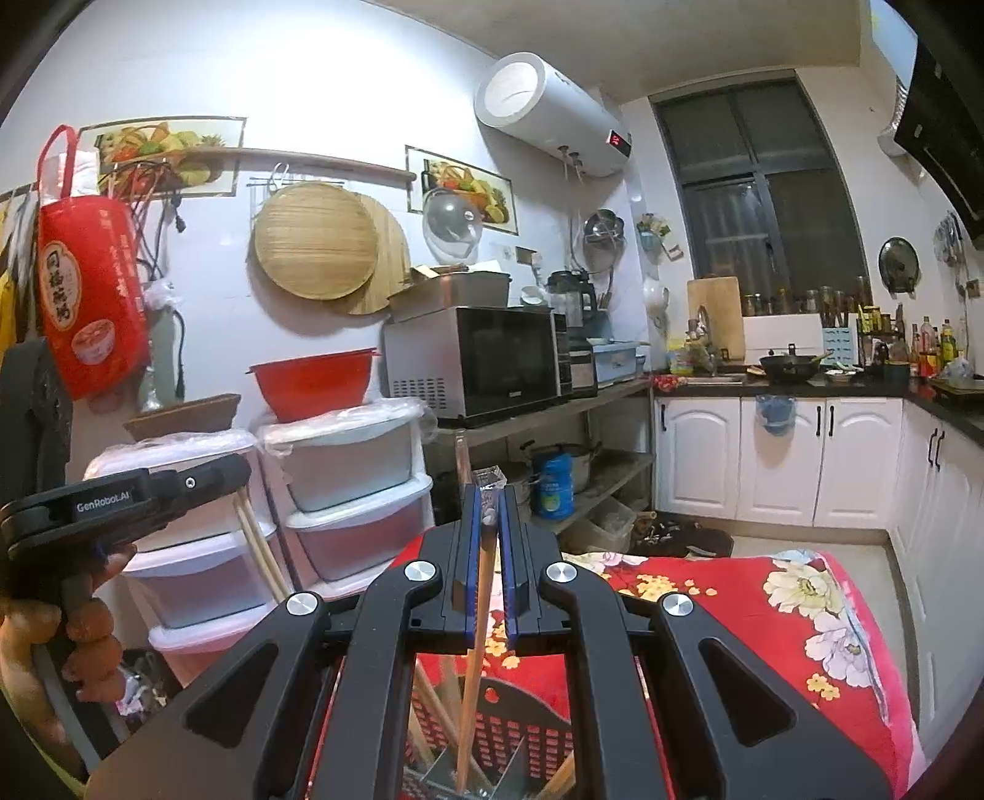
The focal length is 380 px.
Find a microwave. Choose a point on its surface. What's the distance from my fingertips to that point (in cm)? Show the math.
Where the fingertips would meet: pixel (491, 508), depth ≈ 12.9 cm
Microwave: pixel (476, 365), depth ≈ 89.1 cm
Ahead = object depth - fingertip depth = 89.1 - 12.9 = 76.2 cm
Right of the fingertips ≈ -2.8 cm
Down from the fingertips ≈ -12.9 cm
Straight-line distance = √(ahead² + right² + down²) = √(76.2² + (-2.8)² + (-12.9)²) = 77.3 cm
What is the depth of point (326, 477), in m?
0.660
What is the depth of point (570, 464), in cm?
114.9
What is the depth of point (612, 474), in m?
1.483
